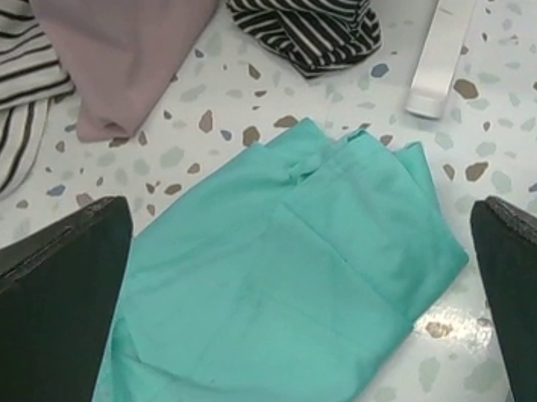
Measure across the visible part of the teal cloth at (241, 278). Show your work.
Physical span ≈ 18.9 cm
Edge pixels: (171, 208), (357, 394)
Span in pixels = √((357 - 171)² + (394 - 208)²) = 263 px
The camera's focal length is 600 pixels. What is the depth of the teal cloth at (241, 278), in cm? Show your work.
Depth = focal length · physical span / span in pixels = 600 · 18.9 / 263 = 43.1 cm
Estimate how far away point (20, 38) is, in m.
0.529
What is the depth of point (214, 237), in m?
0.439
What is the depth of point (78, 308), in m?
0.116
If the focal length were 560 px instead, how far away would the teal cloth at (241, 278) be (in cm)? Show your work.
Depth = focal length · physical span / span in pixels = 560 · 18.9 / 263 = 40.2 cm
